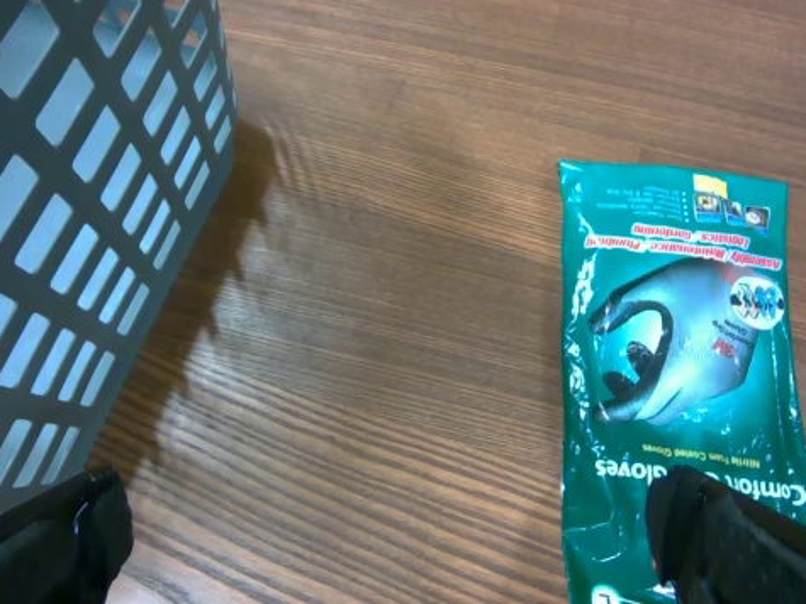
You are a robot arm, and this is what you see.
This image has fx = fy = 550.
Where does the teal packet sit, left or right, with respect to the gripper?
Right.
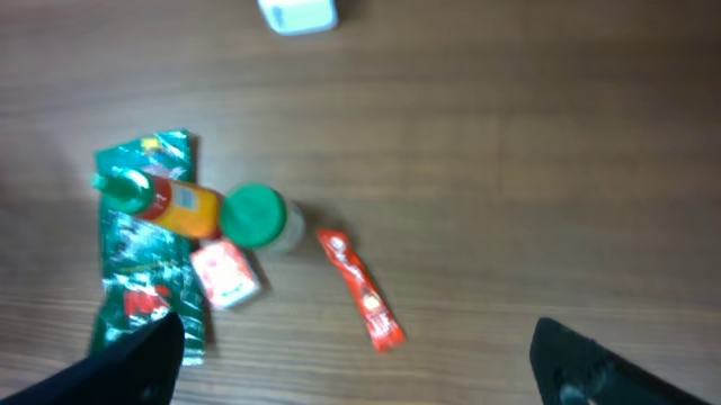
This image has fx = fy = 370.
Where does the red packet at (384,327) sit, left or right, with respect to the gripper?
Right.
